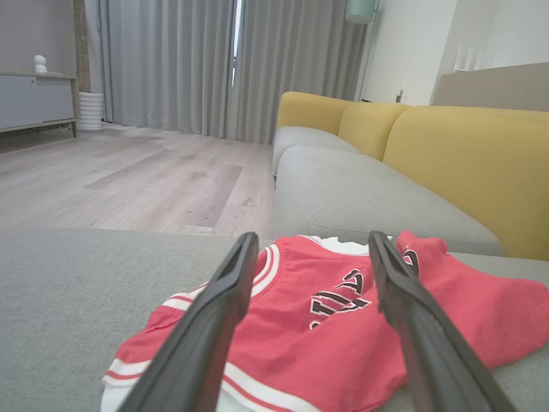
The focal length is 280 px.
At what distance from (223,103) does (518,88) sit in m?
3.01

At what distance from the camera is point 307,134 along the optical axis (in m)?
2.07

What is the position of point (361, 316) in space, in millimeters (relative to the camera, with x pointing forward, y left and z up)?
(226, -74, -94)

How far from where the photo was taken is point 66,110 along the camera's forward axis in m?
2.40

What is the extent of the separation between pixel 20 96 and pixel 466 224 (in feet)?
8.48

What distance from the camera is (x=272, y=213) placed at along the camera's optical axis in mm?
1517

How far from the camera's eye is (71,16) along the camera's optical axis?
108.52 inches

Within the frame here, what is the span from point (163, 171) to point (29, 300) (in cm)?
180.3

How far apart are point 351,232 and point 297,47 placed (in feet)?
10.72

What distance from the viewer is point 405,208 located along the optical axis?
698 mm

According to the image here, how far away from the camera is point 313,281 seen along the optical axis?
0.30m

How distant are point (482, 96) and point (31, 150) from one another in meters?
2.77

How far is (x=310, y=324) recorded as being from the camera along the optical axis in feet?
0.80

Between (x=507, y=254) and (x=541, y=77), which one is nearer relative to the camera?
(x=507, y=254)

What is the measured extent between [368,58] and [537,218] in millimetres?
3013

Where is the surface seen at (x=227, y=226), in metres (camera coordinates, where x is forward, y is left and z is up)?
(1.307, 0.210, -0.094)

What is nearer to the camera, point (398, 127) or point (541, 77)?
point (541, 77)

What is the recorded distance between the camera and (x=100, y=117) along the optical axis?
9.596ft

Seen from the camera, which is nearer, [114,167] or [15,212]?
[15,212]

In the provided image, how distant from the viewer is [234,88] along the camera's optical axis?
3436mm

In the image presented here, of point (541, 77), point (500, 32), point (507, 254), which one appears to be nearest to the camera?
point (507, 254)

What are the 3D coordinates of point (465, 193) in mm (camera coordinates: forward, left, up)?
(865, -641, 45)

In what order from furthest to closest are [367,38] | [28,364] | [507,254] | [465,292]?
[367,38] → [507,254] → [465,292] → [28,364]
